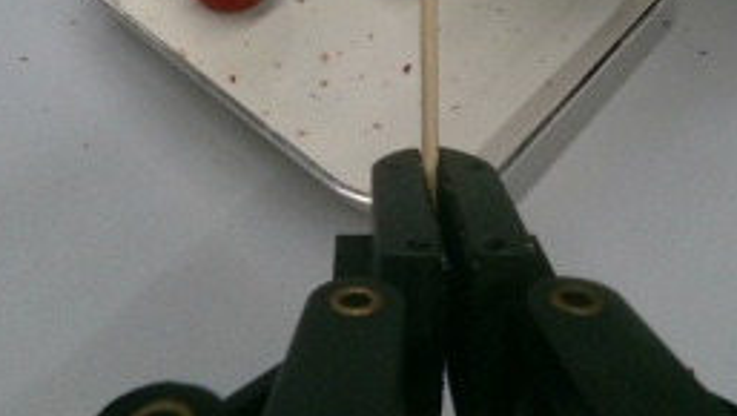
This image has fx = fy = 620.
1. What's the depth of the shiny square tray at (328, 67) in this frame? In cm, please.
18.2
2. Check: the point at (193, 354) nearer than 9cm to camera?
No.
3. Estimate the camera's range to the point at (354, 210). In cm, please.
16.2
4. Tell which is farther away: the point at (549, 282) or the point at (273, 73).
point at (273, 73)
5. Is the point at (159, 70) nearer than 8cm to the camera or not?
No.
